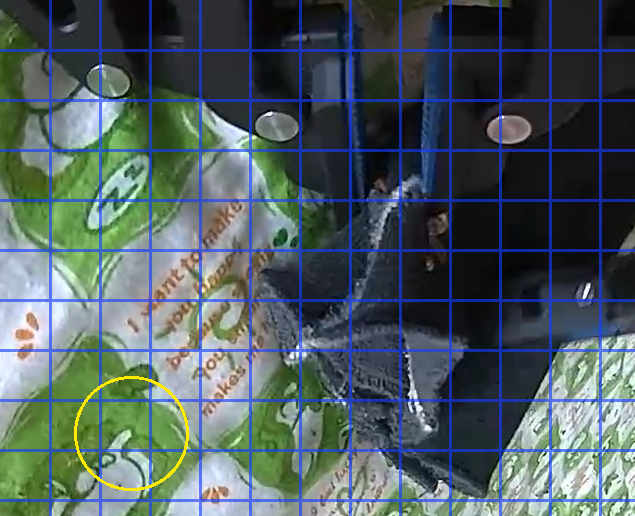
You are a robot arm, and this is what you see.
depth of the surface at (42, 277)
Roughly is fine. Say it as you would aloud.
nine centimetres
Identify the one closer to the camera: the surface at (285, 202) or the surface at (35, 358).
the surface at (35, 358)
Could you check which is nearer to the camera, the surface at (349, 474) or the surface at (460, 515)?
the surface at (349, 474)
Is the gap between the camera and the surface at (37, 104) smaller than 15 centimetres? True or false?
true
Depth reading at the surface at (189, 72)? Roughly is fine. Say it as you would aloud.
eight centimetres
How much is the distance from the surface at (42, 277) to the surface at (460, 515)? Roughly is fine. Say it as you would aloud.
twenty-five centimetres
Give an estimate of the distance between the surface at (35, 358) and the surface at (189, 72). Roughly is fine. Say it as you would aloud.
five centimetres
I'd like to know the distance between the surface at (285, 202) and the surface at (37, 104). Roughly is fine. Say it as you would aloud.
five centimetres
